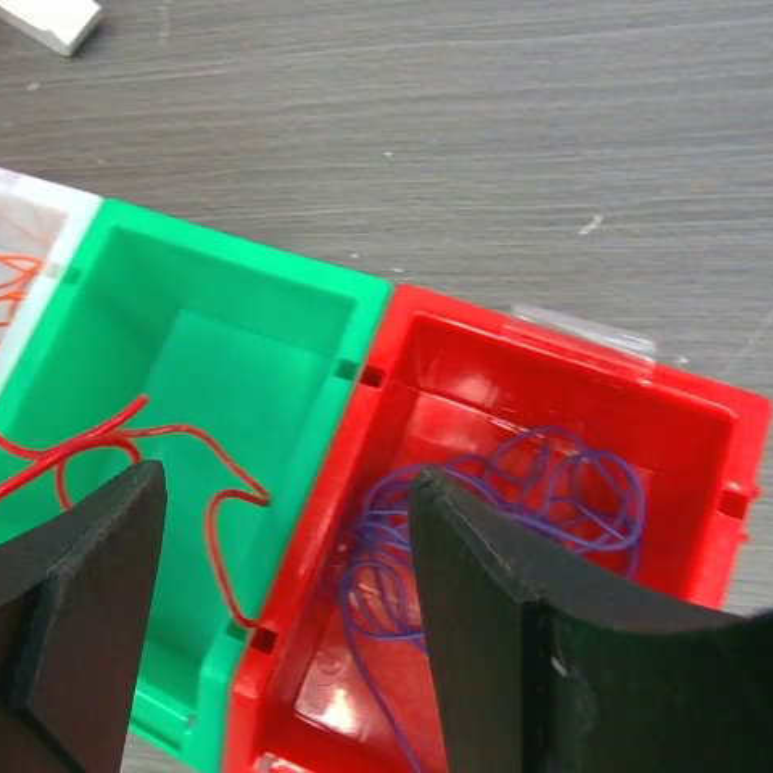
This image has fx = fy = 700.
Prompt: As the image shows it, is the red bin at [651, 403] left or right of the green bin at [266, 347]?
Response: right

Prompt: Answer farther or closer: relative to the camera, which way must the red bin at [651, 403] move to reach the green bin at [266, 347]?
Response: farther

